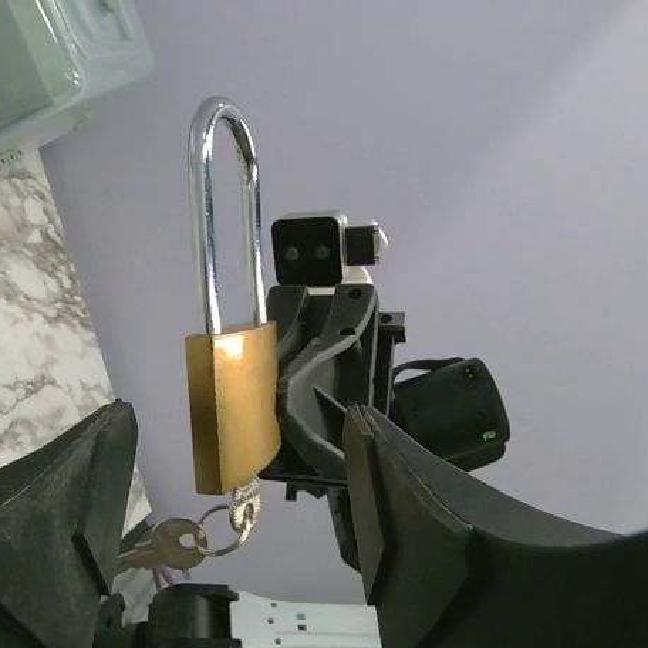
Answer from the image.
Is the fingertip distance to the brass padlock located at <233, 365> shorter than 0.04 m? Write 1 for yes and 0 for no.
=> 1
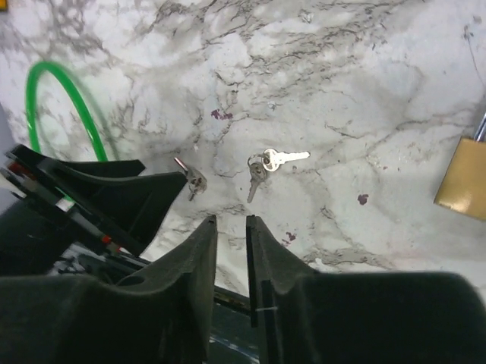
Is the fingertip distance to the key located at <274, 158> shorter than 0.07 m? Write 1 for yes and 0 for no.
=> 0
